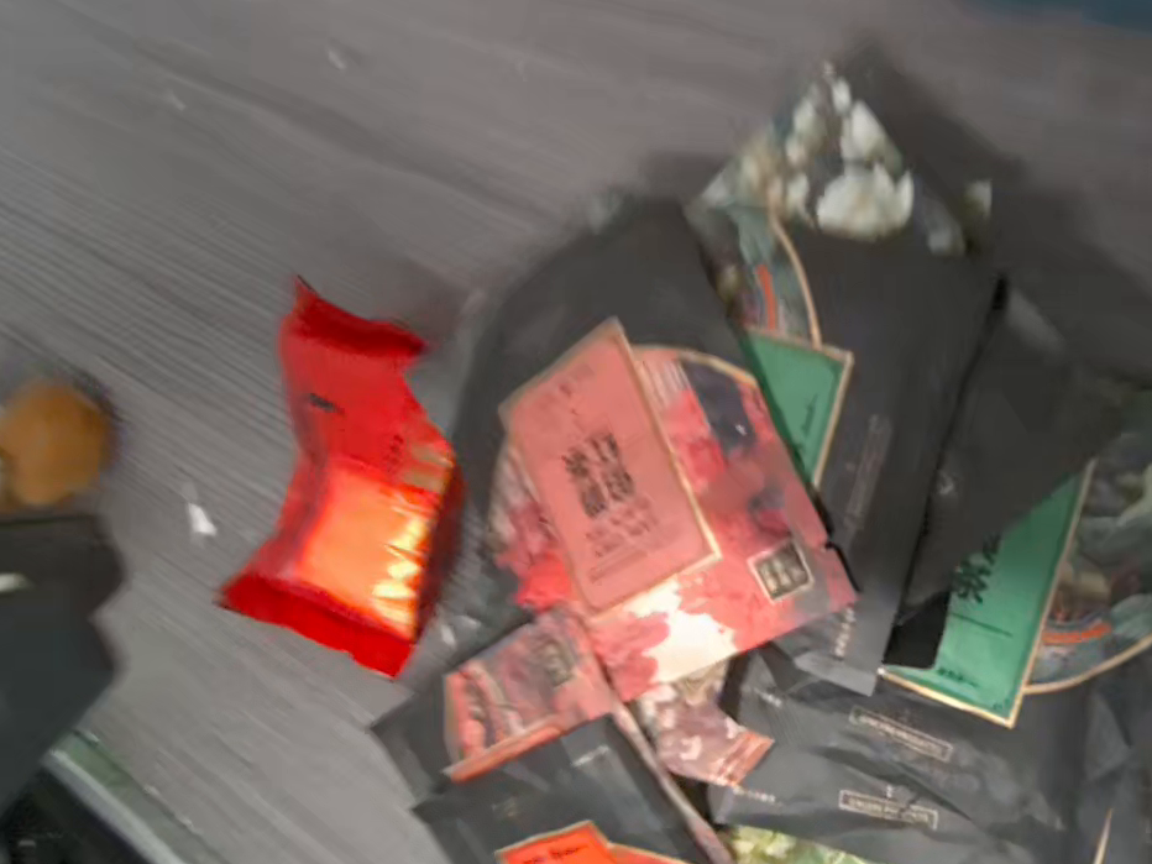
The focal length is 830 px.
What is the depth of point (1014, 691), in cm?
15.0
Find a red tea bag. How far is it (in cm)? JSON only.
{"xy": [334, 577], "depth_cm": 21.1}
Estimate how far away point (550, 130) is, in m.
0.207
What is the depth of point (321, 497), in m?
0.208
